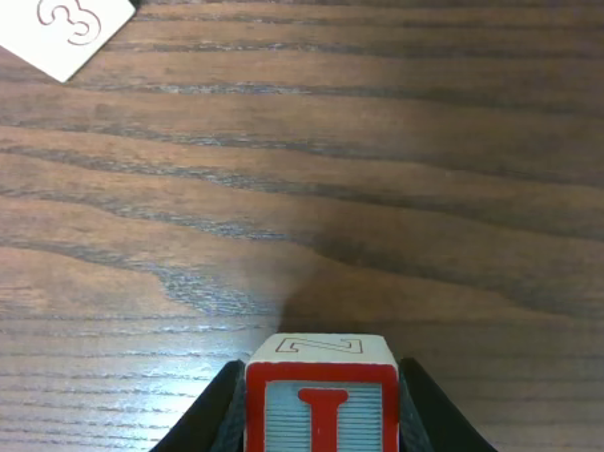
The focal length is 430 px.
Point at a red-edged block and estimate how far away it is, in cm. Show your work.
Position in the image: (322, 376)
Edges: (246, 406), (398, 406)
Span in the image = 398 − 246 = 152 px
Physical span ≈ 2.8 cm
Depth = focal length × physical span / span in the image = 430 × 2.8 / 152 = 7.9 cm
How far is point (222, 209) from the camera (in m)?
0.119
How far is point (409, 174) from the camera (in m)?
0.116
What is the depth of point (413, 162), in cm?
11.6
